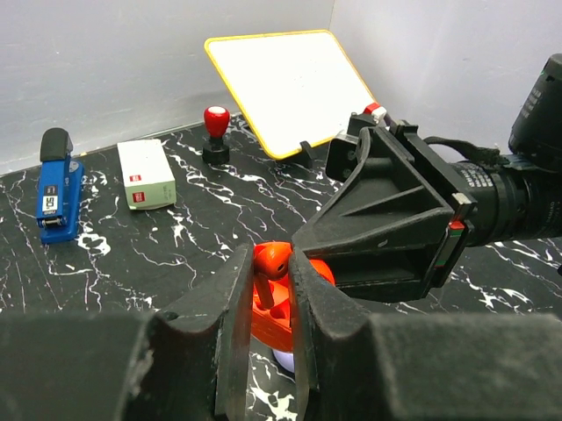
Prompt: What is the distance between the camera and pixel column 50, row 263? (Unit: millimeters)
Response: The camera is 332 mm from pixel column 50, row 263.

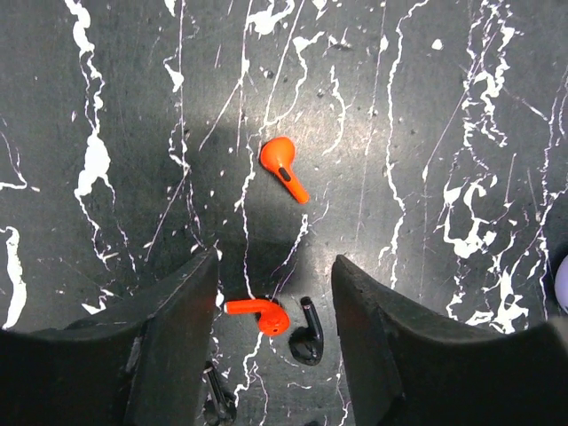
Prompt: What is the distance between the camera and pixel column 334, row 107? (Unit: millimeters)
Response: The camera is 163 mm from pixel column 334, row 107.

